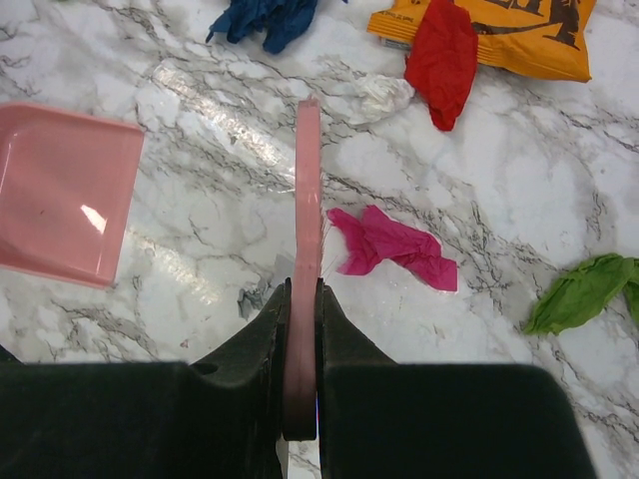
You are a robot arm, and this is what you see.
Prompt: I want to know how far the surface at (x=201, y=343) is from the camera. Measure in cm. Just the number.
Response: 34.1

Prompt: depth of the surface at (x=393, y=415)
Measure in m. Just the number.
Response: 0.040

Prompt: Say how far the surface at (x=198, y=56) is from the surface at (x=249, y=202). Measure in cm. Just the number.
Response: 13.6

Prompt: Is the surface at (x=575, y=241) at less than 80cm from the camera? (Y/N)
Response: Y.

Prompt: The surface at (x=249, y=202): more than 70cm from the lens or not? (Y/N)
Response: N.

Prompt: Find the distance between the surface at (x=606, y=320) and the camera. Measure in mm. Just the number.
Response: 329

